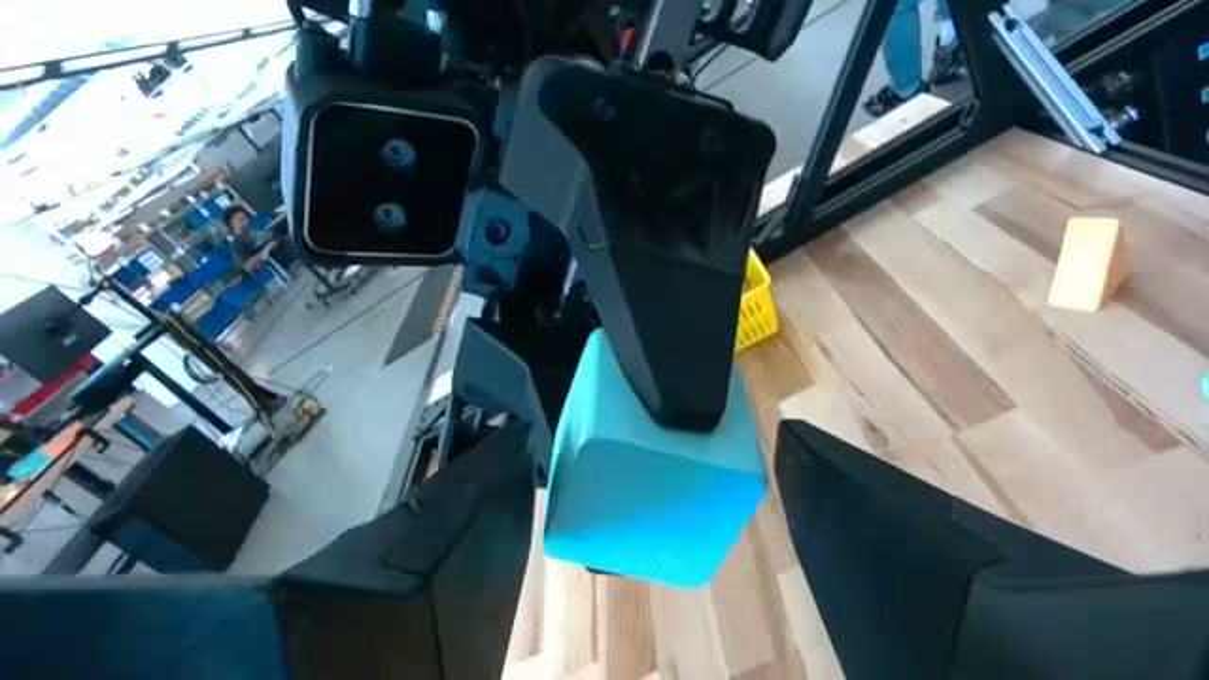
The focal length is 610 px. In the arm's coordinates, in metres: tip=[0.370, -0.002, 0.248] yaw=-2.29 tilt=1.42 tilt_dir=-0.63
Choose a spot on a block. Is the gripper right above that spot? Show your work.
Block: at (652, 473)
Where the gripper would land: (665, 452)
Error right in the picture ≈ 0.002 m
Error up in the picture ≈ -0.016 m
Picture right, in the arm's axes = (cos(yaw), sin(yaw)) = (cos(-2.29), sin(-2.29)) = (-0.659, -0.752)
Picture up, in the arm's axes = (-sin(yaw), cos(yaw)) = (0.752, -0.659)
Move = error right × picture right + error up × picture up = 0.002 × (-0.659, -0.752) + (-0.016) × (0.752, -0.659) = (-0.013, 0.009) m
Target = tip + move = (0.370, -0.002) + (-0.013, 0.009) = (0.357, 0.007) m
Length of the move = √((-0.013)² + 0.009²) = 0.016 m
Lined up (within 0.02 m)? 0.016 < 0.02, so yes
